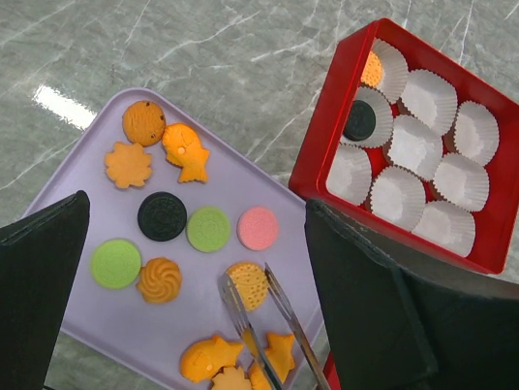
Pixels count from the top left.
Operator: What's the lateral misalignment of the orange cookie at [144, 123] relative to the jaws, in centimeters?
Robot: 5.8 cm left
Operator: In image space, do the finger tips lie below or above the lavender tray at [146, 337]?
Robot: above
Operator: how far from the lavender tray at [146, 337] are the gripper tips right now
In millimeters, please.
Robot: 255 mm
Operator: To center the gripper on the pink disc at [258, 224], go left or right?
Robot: right
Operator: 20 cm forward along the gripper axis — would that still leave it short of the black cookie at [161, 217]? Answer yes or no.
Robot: no
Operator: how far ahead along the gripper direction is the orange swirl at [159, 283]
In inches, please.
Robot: 2.0 in
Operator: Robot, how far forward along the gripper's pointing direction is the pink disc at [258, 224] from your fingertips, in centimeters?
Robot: 11.4 cm
